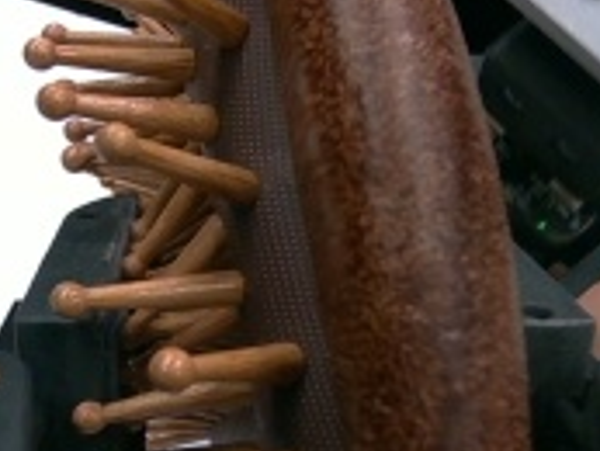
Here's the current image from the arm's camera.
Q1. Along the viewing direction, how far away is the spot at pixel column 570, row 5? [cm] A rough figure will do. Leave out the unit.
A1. 17

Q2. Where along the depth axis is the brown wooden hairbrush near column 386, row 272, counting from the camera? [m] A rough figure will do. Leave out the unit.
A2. 0.06

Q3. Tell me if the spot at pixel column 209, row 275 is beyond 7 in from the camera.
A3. No

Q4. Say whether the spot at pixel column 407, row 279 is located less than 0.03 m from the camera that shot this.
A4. No

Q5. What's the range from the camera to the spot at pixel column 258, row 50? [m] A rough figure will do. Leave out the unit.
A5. 0.08

